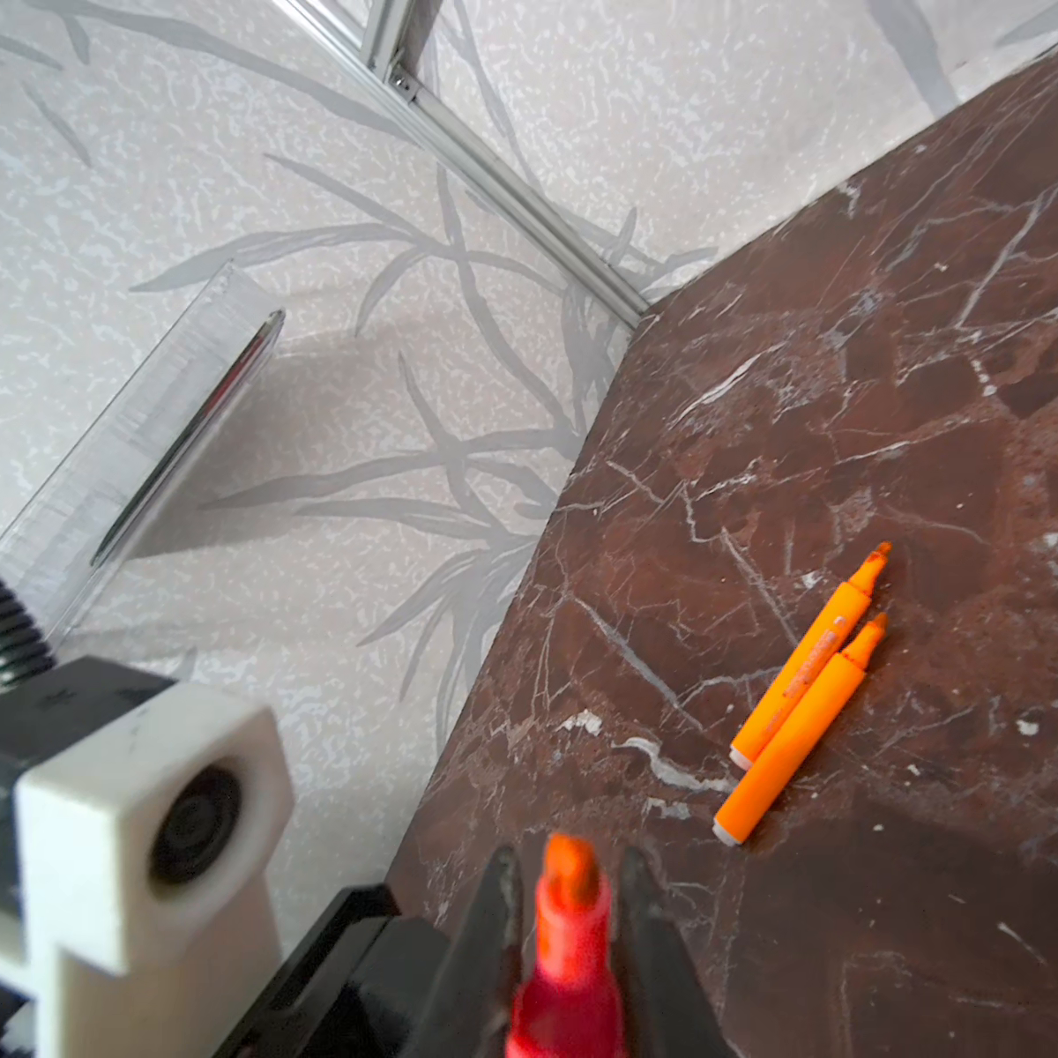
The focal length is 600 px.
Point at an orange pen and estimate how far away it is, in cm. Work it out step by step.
Pixel: (848, 600)
Edges: (737, 765), (890, 544)
Apparent size = √((890 - 737)² + (765 - 544)²) = 269 px
Physical size ≈ 12.4 cm
Depth = focal length × physical size / apparent size = 600 × 12.4 / 269 = 27.7 cm
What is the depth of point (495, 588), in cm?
70.4
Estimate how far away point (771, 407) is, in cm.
43.1
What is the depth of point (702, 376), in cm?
54.2
